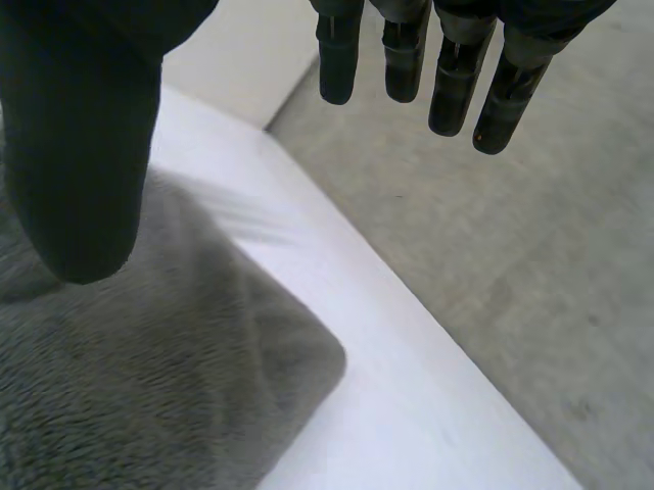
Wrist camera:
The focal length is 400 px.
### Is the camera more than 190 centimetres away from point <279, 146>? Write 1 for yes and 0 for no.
0

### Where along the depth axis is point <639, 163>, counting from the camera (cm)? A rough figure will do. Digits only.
54

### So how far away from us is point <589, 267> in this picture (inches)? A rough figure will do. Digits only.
22

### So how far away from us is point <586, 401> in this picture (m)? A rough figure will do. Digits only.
0.54

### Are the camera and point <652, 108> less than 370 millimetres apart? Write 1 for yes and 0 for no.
0

